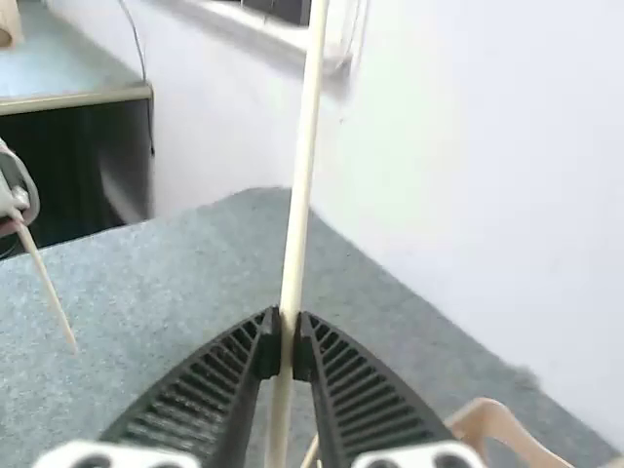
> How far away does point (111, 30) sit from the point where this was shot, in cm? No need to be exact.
118 cm
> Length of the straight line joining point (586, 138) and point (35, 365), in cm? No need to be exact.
60 cm
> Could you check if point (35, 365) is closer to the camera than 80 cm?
yes
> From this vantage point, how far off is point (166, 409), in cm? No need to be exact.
8 cm
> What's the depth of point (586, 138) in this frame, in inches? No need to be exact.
16 in
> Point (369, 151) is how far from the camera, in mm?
621 mm
